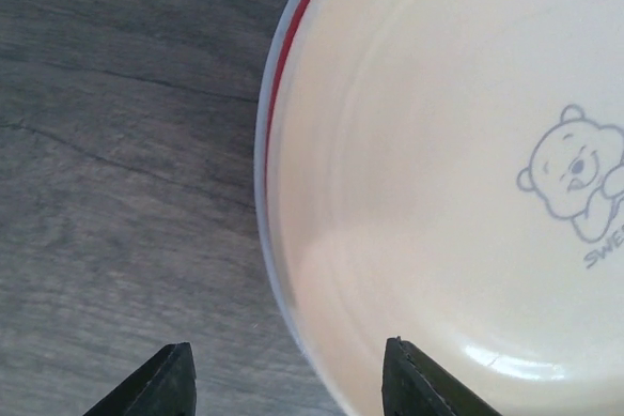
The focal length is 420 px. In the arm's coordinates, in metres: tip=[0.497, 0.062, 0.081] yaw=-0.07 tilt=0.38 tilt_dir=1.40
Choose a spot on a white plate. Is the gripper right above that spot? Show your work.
White plate: at (439, 175)
Going straight down, the gripper lands at: (282, 295)
Offset right in the picture ≈ 0.049 m
Offset up in the picture ≈ 0.045 m
Picture right, in the arm's axes = (cos(yaw), sin(yaw)) = (cos(-0.07), sin(-0.07)) = (0.998, -0.070)
Picture up, in the arm's axes = (-sin(yaw), cos(yaw)) = (0.070, 0.998)
Move = offset right × picture right + offset up × picture up = 0.049 × (0.998, -0.070) + 0.045 × (0.070, 0.998) = (0.052, 0.041) m
New position = tip + move = (0.497, 0.062) + (0.052, 0.041) = (0.549, 0.103) m
Length of the move = √(0.052² + 0.041²) = 0.066 m
Lined up (within 0.02 m)? 0.066 ≥ 0.02, so no
